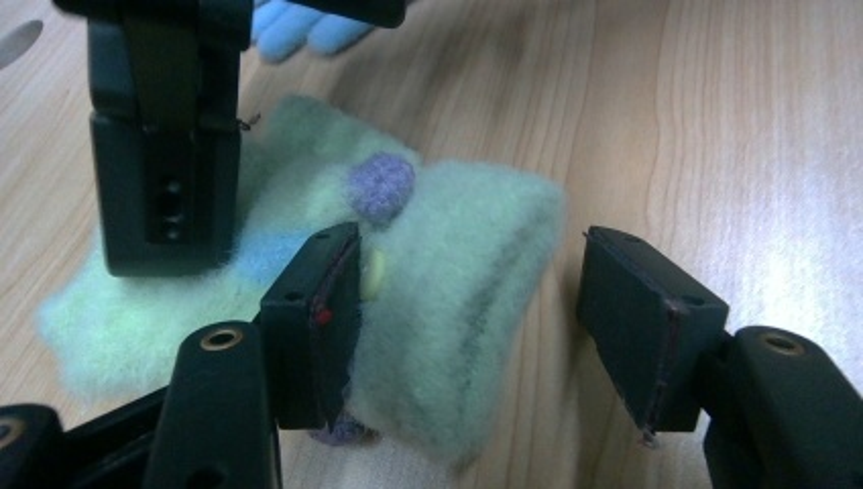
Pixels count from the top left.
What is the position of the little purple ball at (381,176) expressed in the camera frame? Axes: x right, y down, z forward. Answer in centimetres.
-1.1, -1.6, 10.2
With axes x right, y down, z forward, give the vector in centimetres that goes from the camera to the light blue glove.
-6.2, -9.6, 19.2
